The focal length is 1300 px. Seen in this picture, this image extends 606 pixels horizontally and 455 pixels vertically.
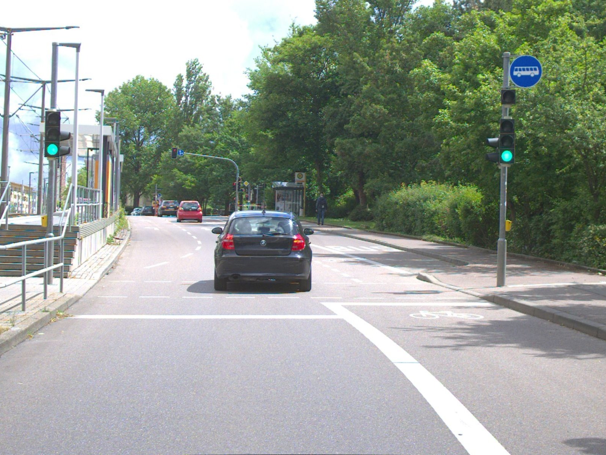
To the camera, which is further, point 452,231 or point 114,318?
point 452,231

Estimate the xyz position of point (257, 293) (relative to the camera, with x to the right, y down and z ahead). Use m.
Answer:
(-0.78, 1.13, 22.30)

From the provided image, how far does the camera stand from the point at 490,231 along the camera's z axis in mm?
43736

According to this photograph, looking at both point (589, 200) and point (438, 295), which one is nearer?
point (438, 295)

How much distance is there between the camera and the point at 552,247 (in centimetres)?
3391

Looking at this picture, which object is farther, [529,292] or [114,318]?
[529,292]

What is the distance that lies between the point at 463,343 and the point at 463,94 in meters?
22.0

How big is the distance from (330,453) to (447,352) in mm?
5697

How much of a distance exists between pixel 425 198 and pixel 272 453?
46.7 metres

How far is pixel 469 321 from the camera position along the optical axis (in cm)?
1725

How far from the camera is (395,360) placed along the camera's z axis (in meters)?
12.9

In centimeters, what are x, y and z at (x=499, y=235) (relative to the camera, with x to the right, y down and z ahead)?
(665, 28, 4401)

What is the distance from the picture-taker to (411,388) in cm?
1084

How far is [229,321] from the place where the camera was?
1684cm

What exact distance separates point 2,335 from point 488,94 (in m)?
22.3

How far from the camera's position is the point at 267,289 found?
23.4 m

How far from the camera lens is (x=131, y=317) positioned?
1723 cm

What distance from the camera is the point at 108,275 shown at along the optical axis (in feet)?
83.4

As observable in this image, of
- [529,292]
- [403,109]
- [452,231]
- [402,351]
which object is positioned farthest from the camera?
[403,109]

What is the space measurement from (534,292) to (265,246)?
4.57 m

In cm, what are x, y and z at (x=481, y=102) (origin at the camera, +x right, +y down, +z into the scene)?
(463, -320, 3373)

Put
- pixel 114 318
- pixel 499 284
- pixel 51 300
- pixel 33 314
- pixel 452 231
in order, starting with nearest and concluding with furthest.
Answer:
pixel 33 314 → pixel 114 318 → pixel 51 300 → pixel 499 284 → pixel 452 231

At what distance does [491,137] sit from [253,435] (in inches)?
1054
